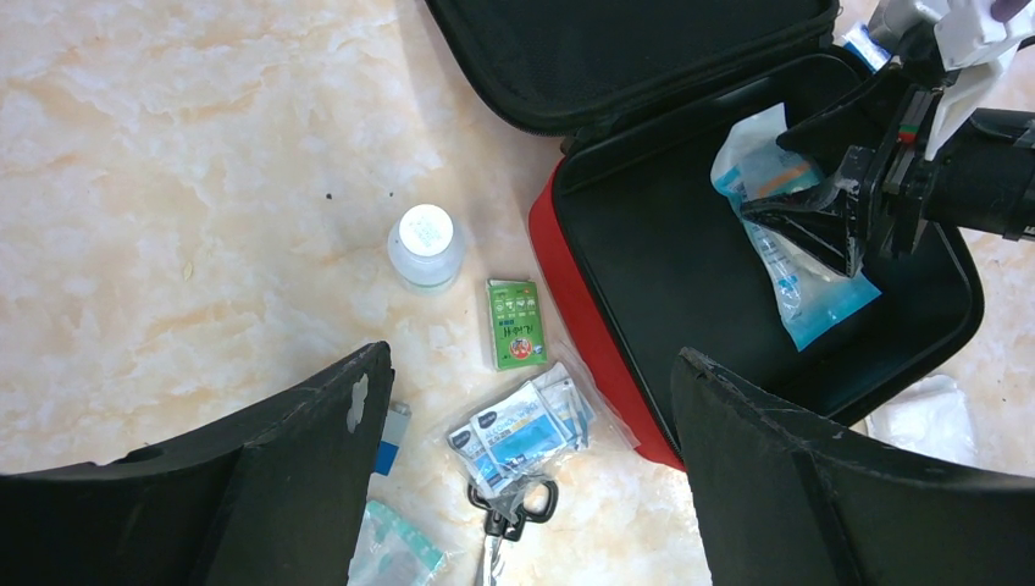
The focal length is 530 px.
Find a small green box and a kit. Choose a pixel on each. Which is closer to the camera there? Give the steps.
Small green box: at (519, 341), depth ≈ 36.3 cm
Kit: at (626, 76), depth ≈ 32.4 cm
Comparison: 32.4 < 36.3
Closer to the camera: kit
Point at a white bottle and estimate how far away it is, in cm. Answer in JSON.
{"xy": [425, 238], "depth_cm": 28.0}
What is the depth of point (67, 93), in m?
0.351
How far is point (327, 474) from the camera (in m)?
0.103
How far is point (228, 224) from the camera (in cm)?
35.8
